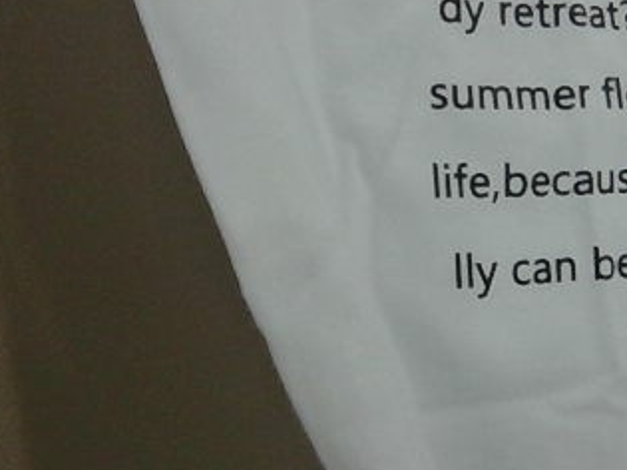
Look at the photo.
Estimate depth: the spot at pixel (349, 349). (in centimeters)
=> Depth: 18.7 cm.
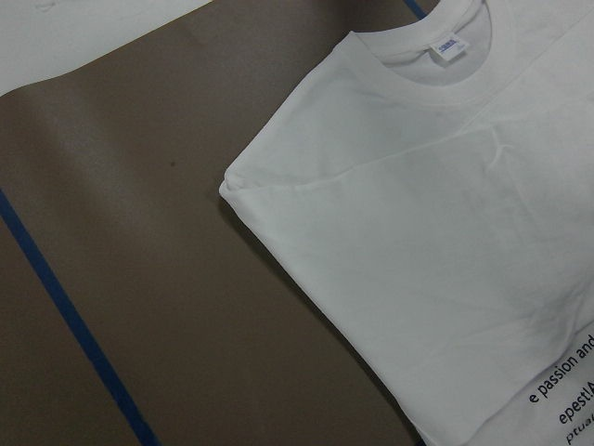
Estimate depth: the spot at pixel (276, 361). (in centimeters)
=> Depth: 31.6 cm.
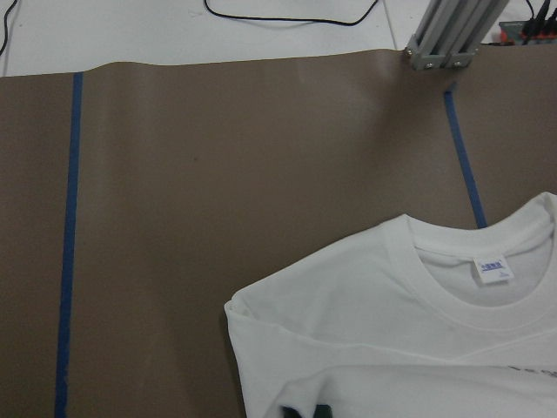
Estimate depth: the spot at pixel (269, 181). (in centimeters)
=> Depth: 40.7 cm.
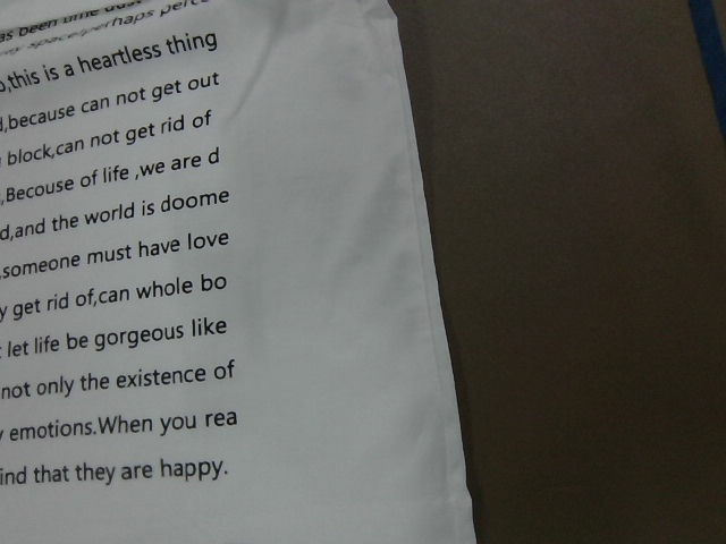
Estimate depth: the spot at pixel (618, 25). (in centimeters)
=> Depth: 24.4 cm.
